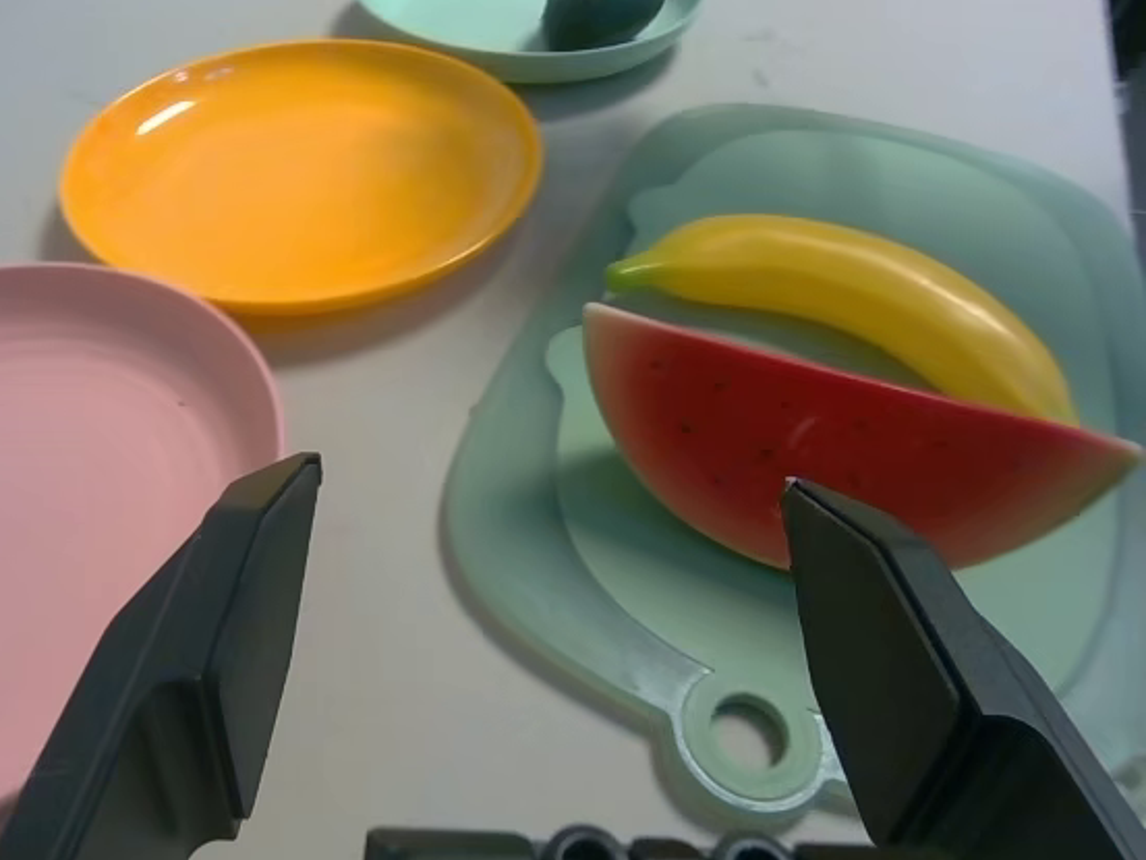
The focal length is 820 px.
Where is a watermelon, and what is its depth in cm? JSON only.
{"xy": [715, 419], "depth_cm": 20.9}
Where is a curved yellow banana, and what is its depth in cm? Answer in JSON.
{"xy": [844, 278], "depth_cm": 29.4}
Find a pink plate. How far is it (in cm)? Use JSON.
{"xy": [34, 427], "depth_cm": 27.0}
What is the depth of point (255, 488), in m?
0.110
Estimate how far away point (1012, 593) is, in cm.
22.9
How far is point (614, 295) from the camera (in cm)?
31.4
